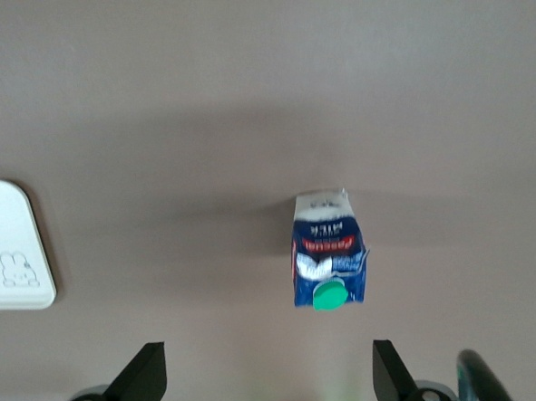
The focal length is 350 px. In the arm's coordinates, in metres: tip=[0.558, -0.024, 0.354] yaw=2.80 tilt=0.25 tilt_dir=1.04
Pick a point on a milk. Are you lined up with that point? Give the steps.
Milk: pixel (328, 262)
Where the gripper would land: (293, 172)
Gap right in the image ≈ 0.038 m
Gap up in the image ≈ -0.038 m
Image right, in the arm's axes = (cos(yaw), sin(yaw)) = (cos(2.80), sin(2.80)) = (-0.942, 0.335)
Image up, in the arm's axes = (-sin(yaw), cos(yaw)) = (-0.335, -0.942)
Move = gap right · image right + gap up · image up = 0.038 · (-0.942, 0.335) + (-0.038) · (-0.335, -0.942) = (-0.023, 0.049) m
Goal = tip + move = (0.558, -0.024) + (-0.023, 0.049) = (0.535, 0.025) m
Distance to move = √((-0.023)² + 0.049²) = 0.054 m
Lined up (within 0.02 m)? 0.054 ≥ 0.02, so no
